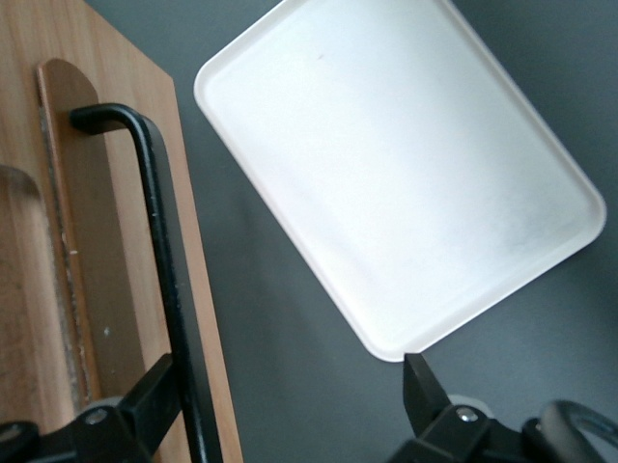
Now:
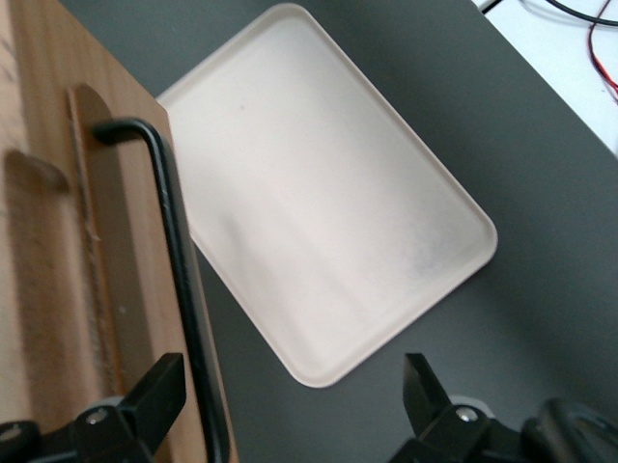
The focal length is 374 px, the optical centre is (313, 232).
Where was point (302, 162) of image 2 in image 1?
[387, 121]
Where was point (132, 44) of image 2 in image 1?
out of view
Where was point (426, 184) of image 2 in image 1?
[527, 152]
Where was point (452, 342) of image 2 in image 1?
[541, 324]
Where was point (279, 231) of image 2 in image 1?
[358, 197]
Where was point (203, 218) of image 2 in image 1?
[275, 179]
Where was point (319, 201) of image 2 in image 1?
[404, 165]
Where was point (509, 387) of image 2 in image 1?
[600, 374]
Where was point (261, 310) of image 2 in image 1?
[335, 279]
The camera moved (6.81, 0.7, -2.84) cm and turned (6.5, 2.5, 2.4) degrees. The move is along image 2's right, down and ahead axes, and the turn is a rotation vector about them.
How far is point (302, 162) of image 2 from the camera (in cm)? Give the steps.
Match in image 1: (387, 121)
Lens distortion: small
With the camera's turn undone = (387, 121) rotated by (-6.5, -2.5, -2.4) degrees = (365, 164)
Disparity in x = 365 - 302 = 63 px
Pixels from centre = 365 - 313 = 52 px
Depth = (focal length * move right - pixels from centre * move ahead) / disparity = (374 * 6.81 - 52 * (-2.84)) / 63 = (2546.94 - (-147.68)) / 63 = 2694.62 / 63 = 42.8 cm
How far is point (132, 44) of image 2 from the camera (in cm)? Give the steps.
Match in image 1: out of view, so can't triangulate
Depth by eye: about 47.1 cm
